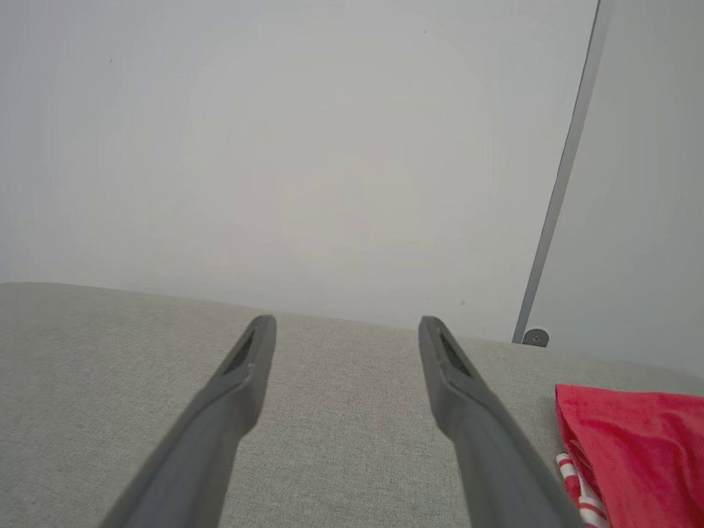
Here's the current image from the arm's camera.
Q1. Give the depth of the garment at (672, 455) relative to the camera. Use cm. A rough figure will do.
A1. About 24 cm.

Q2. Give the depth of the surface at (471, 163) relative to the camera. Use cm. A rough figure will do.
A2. About 57 cm.

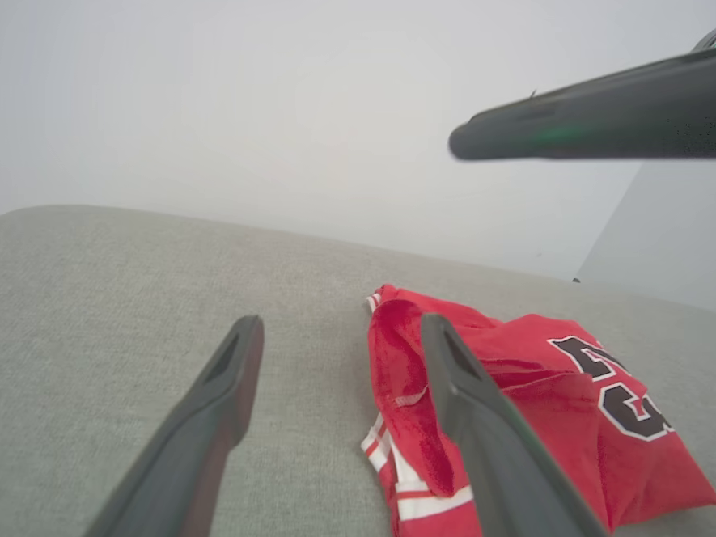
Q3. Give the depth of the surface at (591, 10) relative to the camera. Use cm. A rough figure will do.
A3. About 58 cm.

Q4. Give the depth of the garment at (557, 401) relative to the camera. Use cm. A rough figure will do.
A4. About 25 cm.

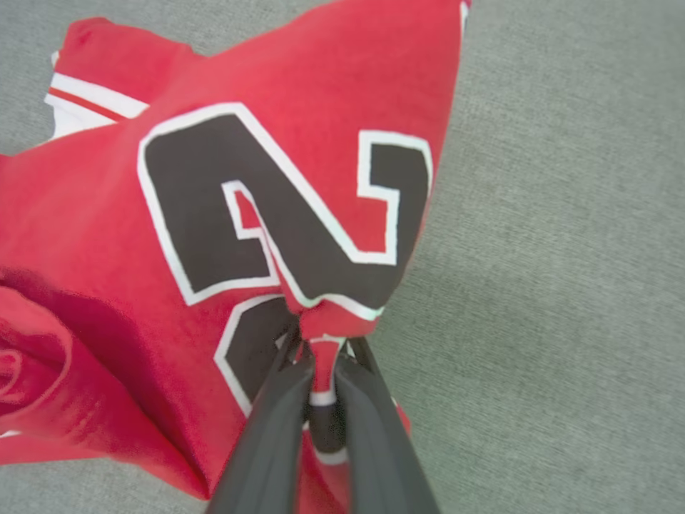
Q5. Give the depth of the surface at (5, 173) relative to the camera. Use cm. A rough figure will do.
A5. About 15 cm.

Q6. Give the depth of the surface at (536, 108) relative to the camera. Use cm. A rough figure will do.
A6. About 18 cm.

